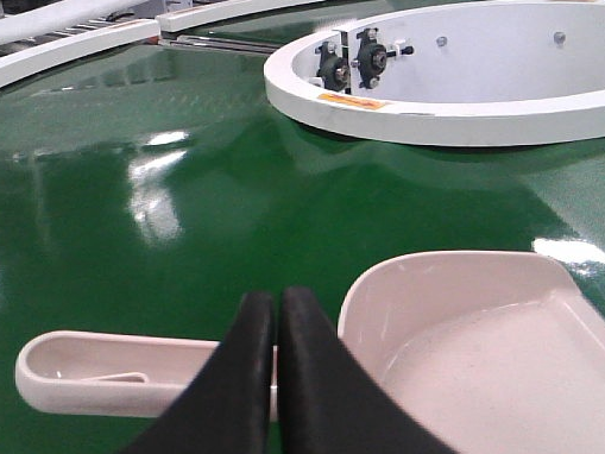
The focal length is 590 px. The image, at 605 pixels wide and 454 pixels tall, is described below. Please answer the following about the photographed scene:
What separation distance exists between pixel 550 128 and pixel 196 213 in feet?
1.100

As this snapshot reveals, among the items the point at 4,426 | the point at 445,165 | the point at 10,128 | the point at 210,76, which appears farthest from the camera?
the point at 210,76

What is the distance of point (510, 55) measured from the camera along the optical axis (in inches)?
41.40

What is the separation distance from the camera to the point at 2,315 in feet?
1.326

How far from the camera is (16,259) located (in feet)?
1.543

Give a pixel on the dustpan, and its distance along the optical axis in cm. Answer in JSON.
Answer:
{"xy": [505, 364], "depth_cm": 32.2}

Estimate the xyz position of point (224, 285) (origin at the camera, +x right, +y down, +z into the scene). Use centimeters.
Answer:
(-5.5, 4.1, 41.1)

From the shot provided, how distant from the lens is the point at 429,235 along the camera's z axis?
17.52 inches

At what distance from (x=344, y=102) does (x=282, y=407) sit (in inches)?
21.34

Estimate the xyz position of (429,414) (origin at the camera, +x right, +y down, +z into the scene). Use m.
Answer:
(0.062, 0.091, 0.298)

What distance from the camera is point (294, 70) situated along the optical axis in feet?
2.702

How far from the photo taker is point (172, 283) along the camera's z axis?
419mm

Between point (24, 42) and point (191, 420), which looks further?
point (24, 42)

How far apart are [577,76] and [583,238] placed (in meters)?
0.687

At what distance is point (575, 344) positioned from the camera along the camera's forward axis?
32.9 centimetres

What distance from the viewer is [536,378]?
31.2 centimetres

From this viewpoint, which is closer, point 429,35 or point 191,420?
point 191,420

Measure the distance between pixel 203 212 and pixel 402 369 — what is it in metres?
0.249
